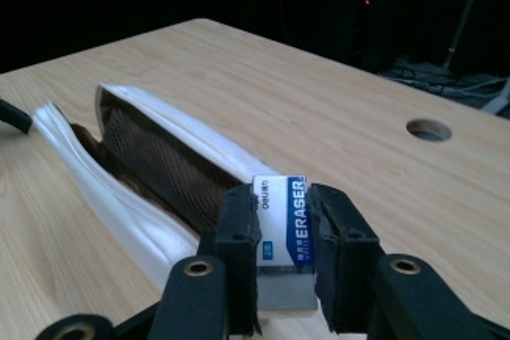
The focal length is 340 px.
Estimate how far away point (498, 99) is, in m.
1.677
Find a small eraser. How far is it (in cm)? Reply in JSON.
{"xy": [285, 259], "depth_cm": 8.9}
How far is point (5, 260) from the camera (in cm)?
26.8
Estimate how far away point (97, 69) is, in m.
0.539
